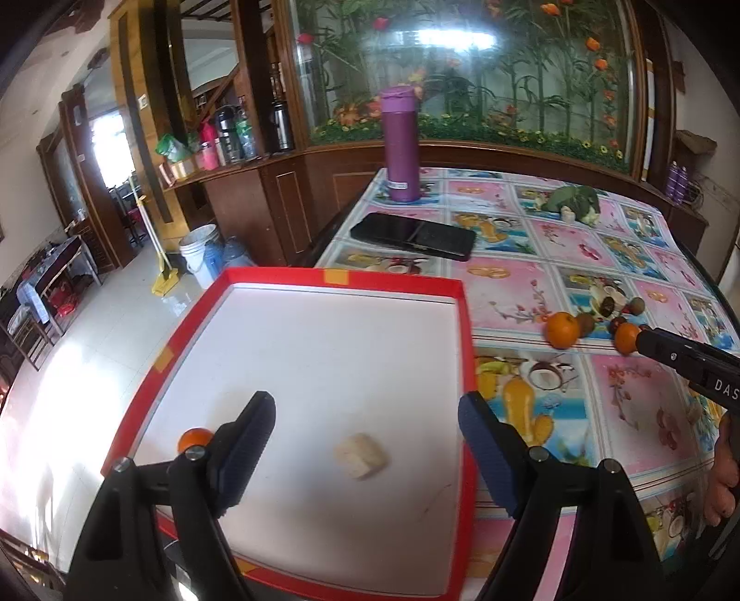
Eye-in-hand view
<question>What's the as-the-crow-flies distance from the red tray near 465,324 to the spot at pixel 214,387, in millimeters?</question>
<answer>Roughly 222 mm.</answer>
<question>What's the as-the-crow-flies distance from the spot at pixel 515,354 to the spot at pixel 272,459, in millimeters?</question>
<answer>Roughly 217 mm.</answer>
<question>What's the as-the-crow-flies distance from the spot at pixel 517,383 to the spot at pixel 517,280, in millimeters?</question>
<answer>Roughly 148 mm.</answer>
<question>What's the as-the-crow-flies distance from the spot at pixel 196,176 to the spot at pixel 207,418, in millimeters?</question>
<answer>Roughly 1751 mm.</answer>
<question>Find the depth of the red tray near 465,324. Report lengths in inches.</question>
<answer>Maybe 9.0 in.</answer>
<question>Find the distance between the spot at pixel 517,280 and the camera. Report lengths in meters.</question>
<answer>The spot at pixel 517,280 sits about 0.302 m away.</answer>
